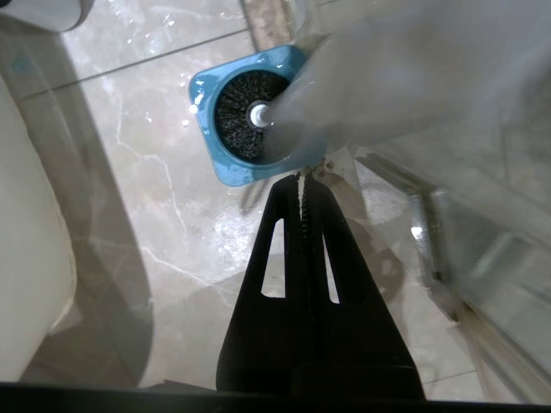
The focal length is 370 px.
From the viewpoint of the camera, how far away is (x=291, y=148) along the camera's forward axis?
31.0 centimetres

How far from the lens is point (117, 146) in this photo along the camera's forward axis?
46.5 cm

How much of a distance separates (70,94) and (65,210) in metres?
0.154

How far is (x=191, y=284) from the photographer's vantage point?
0.532m

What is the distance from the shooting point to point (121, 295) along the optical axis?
0.529m

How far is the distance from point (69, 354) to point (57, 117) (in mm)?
357

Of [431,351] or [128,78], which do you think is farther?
[431,351]

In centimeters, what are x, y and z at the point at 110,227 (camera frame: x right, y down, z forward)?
(-22.8, 2.9, 49.7)

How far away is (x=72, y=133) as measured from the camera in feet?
1.497

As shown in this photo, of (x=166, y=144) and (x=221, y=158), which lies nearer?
(x=221, y=158)

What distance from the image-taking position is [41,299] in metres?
0.434

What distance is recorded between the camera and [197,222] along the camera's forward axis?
1.652 ft

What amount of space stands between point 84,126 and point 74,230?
0.146 meters

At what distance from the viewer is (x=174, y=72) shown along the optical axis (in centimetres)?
44.1

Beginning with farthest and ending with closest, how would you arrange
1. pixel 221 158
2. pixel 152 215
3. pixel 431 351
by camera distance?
pixel 431 351
pixel 152 215
pixel 221 158

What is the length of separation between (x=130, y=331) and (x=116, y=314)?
35 mm

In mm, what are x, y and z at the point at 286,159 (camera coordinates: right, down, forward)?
(9, -40, 312)

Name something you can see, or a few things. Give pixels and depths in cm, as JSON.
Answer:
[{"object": "blue holder", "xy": [207, 132], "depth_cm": 29.6}]
